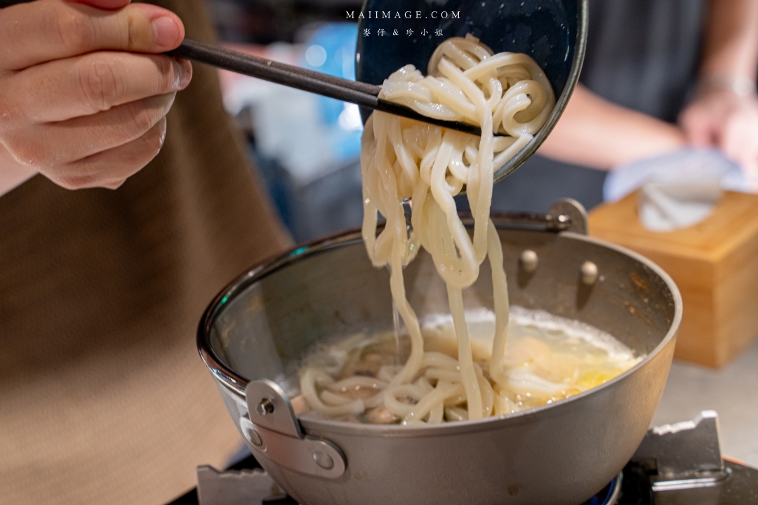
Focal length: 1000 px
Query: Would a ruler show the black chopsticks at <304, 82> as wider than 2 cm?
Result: No.
